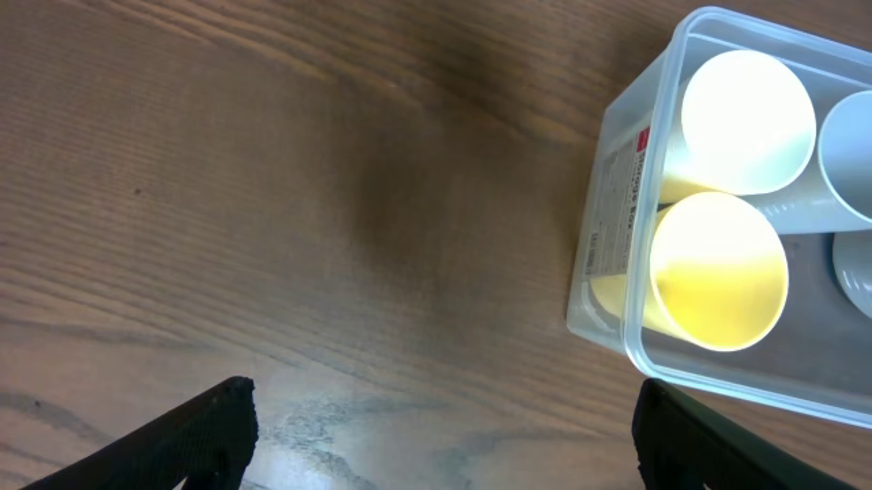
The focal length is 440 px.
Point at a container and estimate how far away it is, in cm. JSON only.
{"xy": [800, 373], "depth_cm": 31.1}
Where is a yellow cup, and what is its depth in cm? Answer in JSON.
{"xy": [715, 297], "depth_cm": 24.4}
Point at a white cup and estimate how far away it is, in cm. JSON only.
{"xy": [740, 149], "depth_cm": 22.7}
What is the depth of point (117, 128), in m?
0.27
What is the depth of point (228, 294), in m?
0.27
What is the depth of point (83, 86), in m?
0.27
